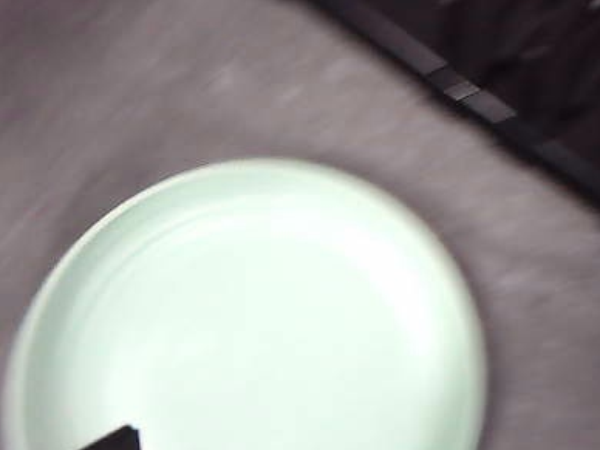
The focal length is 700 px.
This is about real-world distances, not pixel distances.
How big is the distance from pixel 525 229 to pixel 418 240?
72 mm

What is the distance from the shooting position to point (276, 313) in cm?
34.8

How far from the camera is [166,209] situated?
34.4cm

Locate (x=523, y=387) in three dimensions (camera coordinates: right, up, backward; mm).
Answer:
(113, -82, -339)

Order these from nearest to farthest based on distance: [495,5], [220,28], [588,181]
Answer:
[588,181], [495,5], [220,28]

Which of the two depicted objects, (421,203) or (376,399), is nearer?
(376,399)

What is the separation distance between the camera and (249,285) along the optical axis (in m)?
0.352

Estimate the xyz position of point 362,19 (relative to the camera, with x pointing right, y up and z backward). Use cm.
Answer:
(3.5, 11.2, -39.1)

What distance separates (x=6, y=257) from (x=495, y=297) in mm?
250

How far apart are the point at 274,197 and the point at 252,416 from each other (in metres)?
0.108

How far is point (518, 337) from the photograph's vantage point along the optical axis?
34.7 cm

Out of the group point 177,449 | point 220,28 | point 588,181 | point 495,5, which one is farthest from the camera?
point 220,28

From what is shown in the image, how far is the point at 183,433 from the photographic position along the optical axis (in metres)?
0.331

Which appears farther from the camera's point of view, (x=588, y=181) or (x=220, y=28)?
(x=220, y=28)

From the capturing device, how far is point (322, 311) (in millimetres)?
347

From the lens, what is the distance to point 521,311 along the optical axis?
35.2 centimetres

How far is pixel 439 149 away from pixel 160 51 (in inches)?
6.44

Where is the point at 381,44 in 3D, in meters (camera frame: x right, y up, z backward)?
(0.045, 0.099, -0.387)

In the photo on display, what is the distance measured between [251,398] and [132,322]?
67 mm

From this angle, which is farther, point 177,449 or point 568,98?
point 568,98

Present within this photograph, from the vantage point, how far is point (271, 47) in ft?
1.328

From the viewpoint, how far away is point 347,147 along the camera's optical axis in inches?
15.14

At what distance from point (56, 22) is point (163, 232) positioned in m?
0.149
